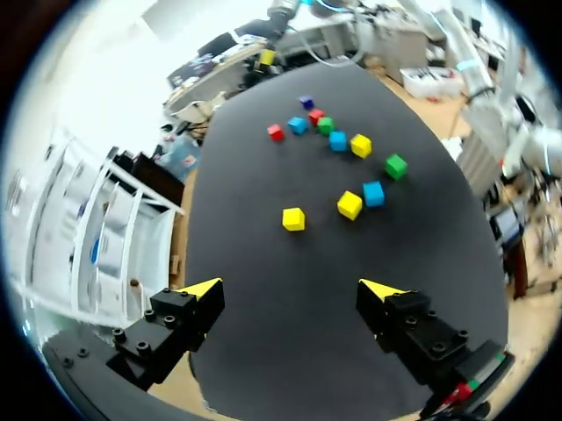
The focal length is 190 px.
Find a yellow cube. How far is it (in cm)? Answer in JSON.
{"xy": [349, 205], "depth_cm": 29.2}
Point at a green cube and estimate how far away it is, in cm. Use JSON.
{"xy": [397, 167], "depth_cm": 28.6}
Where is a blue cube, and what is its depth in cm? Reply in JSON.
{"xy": [373, 195], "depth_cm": 28.4}
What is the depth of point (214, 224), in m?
0.42
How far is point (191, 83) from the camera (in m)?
1.87
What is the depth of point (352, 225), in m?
0.31
